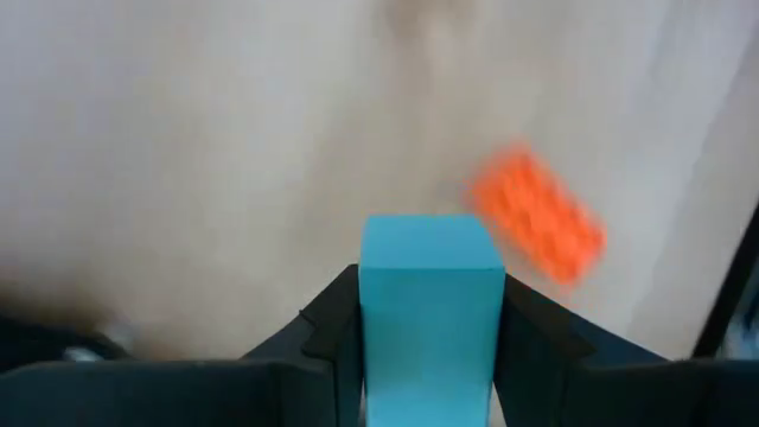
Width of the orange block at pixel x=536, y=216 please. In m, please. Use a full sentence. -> To fit around the orange block at pixel x=536, y=216, the fingers should spread 0.03 metres.
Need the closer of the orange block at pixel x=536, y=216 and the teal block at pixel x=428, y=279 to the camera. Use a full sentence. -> Of the teal block at pixel x=428, y=279 and the orange block at pixel x=536, y=216, the one nearer the lens is the teal block.
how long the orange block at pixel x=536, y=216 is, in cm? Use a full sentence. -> The span of the orange block at pixel x=536, y=216 along its longest direction is 7 centimetres.
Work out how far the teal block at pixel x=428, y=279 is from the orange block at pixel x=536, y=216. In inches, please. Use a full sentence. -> The distance from the teal block at pixel x=428, y=279 to the orange block at pixel x=536, y=216 is 5 inches.
